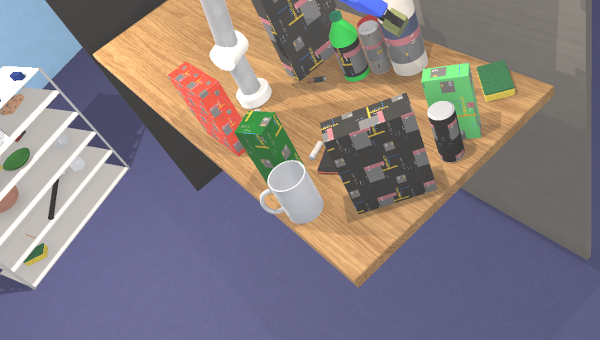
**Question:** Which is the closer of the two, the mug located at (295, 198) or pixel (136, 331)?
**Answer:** the mug located at (295, 198)

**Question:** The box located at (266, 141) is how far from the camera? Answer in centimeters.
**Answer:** 114 cm

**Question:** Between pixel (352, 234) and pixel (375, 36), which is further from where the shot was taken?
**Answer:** pixel (375, 36)

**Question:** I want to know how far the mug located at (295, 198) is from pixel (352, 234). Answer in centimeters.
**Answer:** 13 cm

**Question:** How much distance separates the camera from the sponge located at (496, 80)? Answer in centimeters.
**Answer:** 122 cm

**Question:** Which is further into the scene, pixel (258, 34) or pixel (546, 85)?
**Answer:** pixel (258, 34)

